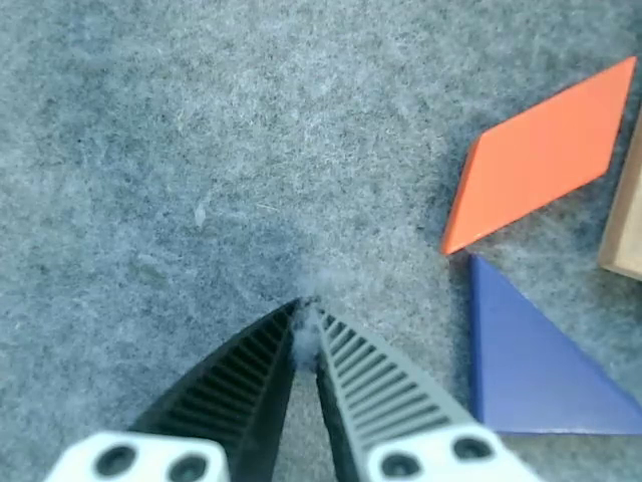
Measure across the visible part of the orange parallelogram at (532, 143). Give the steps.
True span ≈ 2.4 cm
Opposite edges: (518, 114), (560, 196)
Span in the image = √((560 - 518)² + (196 - 114)²) = 92 px
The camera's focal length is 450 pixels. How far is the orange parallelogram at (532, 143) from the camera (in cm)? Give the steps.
Depth = focal length · true span / span in the image = 450 · 2.4 / 92 = 11.7 cm
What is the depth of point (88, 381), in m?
0.135
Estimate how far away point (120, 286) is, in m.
0.136
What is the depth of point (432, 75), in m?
0.135
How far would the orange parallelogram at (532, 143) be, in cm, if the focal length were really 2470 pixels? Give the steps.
Depth = focal length · true span / span in the image = 2470 · 2.4 / 92 = 64.4 cm
